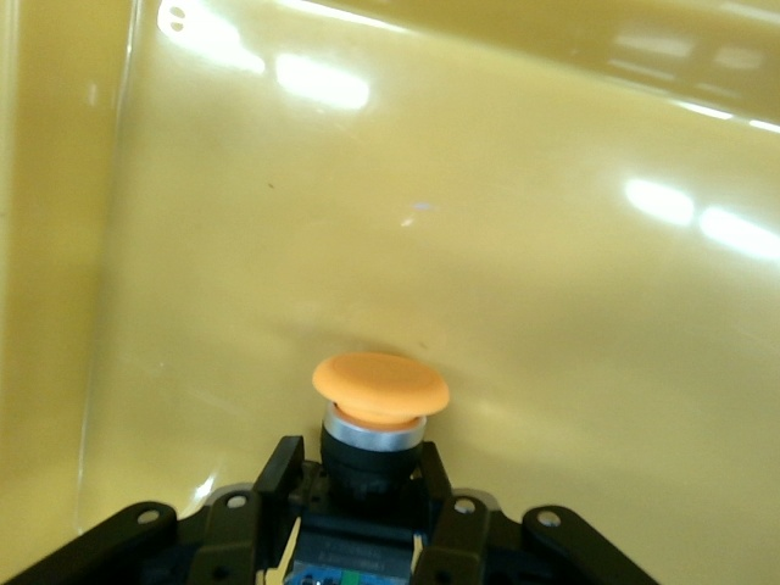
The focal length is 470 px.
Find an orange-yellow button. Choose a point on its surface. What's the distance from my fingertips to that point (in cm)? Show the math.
Where the fingertips would meet: pixel (362, 466), depth ≈ 16.4 cm
Orange-yellow button: pixel (378, 389), depth ≈ 13.3 cm
Ahead = object depth - fingertip depth = 13.3 - 16.4 = -3.1 cm
Right of the fingertips ≈ 0.7 cm
Down from the fingertips ≈ -3.3 cm
Total distance = √(ahead² + right² + down²) = √((-3.1)² + 0.7² + (-3.3)²) = 4.6 cm
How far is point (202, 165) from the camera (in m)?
0.162
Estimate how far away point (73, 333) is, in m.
0.178
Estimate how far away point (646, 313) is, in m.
0.160
